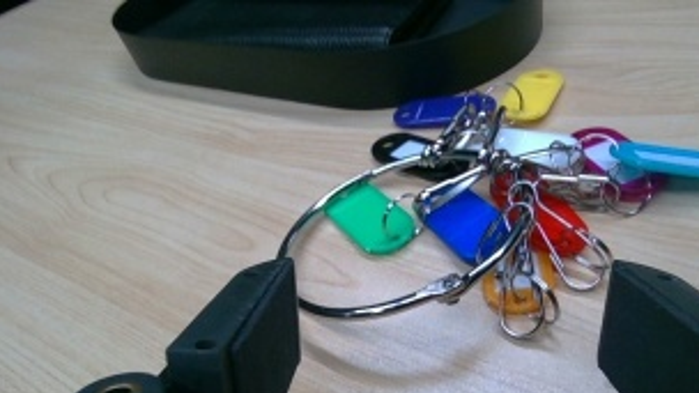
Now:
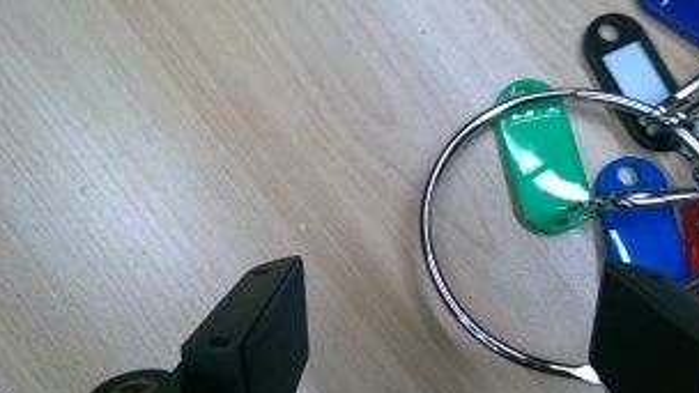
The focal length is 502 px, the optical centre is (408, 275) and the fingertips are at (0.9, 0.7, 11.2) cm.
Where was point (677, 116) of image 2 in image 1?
[441, 146]
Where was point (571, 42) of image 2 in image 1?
[365, 160]
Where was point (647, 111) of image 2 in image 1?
[420, 156]
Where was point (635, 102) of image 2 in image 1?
[411, 157]
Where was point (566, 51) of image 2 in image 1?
[364, 165]
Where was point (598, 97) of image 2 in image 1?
[386, 168]
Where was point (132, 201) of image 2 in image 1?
[50, 373]
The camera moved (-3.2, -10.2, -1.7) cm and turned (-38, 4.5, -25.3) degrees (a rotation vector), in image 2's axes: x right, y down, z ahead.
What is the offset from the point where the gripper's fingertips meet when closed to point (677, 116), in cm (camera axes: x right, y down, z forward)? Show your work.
In image 1: (441, 146)
Lens distortion: small
With the camera's turn undone = (441, 146) rotated by (38, -4.5, 25.3) degrees = (589, -313)
Parallax in y = -313 − 116 = -429 px
Pixels from centre = -313 − 275 = -588 px
Depth = (focal length × move down − pixels from centre × move ahead) / parallax = (502 × (-10.2) − (-588) × (-1.7)) / (-429) = (-5120.4 − 999.6) / (-429) = -6120 / (-429) = 14.3 cm
Right of the camera = (x − centre x) × depth / focal length = (677 − 408) × 14.3 / 502 = 7.7 cm
Down from the camera = (y − centre y) × depth / focal length = (116 − 275) × 14.3 / 502 = -4.5 cm
Offset = (right, down, depth) − fingertips = (7.7, -4.5, 14.3) − (0.9, 0.7, 11.2) = (6.8, -5.2, 3.1) cm
Between the fingers? no
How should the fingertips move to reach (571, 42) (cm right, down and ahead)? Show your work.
In image 1: (365, 160)
Lens distortion: small
With the camera's turn undone = (365, 160) rotated by (38, -4.5, 25.3) degrees = (477, -357)
Parallax in y = -357 − 42 = -399 px
Pixels from centre = -357 − 275 = -632 px
Depth = (focal length × move down − pixels from centre × move ahead) / parallax = (502 × (-10.2) − (-632) × (-1.7)) / (-399) = (-5120.4 − 1074.4) / (-399) = -6194.8 / (-399) = 15.5 cm
Right of the camera = (x − centre x) × depth / focal length = (571 − 408) × 15.5 / 502 = 5.0 cm
Down from the camera = (y − centre y) × depth / focal length = (42 − 275) × 15.5 / 502 = -7.2 cm
Offset = (right, down, depth) − fingertips = (5.0, -7.2, 15.5) − (0.9, 0.7, 11.2) = (4.1, -7.9, 4.3) cm
Between the fingers? no
